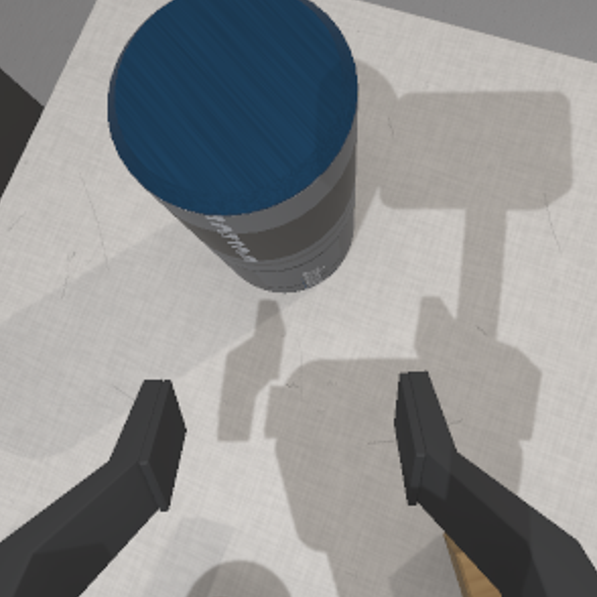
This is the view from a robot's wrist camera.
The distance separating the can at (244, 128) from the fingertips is 75 millimeters.
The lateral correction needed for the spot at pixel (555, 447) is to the right.
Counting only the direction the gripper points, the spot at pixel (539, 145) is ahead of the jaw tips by 140 millimeters.
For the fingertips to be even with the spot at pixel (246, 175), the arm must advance 19 millimeters.
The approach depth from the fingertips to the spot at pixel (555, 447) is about 35 millimeters.
